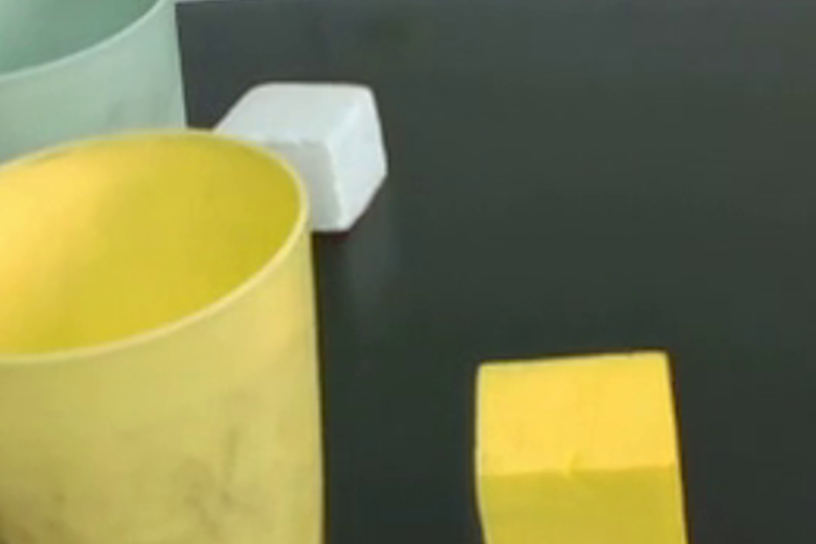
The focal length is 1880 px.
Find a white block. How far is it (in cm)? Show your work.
Position in the image: (320, 126)
Endpoints: (268, 85), (374, 191)
Size in the image = sqrt((374 - 268)**2 + (191 - 85)**2) = 150 px
Real size ~ 4.2 cm
Distance from the camera = focal length * real size / size in the image = 1880 * 4.2 / 150 = 52.6 cm
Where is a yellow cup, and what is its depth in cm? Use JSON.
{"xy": [98, 314], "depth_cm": 37.5}
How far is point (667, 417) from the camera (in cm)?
34.2
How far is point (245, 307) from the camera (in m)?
0.311
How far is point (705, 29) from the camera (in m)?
0.560
